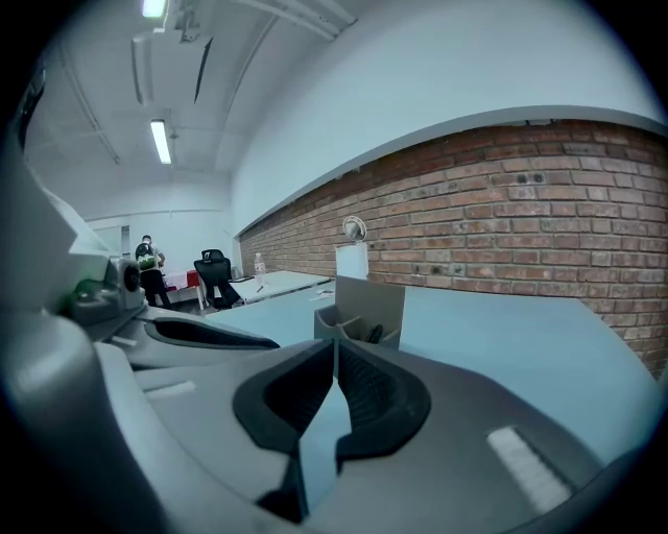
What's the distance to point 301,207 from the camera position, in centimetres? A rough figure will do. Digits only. 129
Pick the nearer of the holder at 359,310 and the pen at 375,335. pen
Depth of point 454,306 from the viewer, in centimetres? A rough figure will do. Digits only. 43
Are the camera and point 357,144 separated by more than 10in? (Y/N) Y
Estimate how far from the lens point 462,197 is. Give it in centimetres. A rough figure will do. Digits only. 49
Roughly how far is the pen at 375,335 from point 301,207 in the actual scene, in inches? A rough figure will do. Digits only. 51
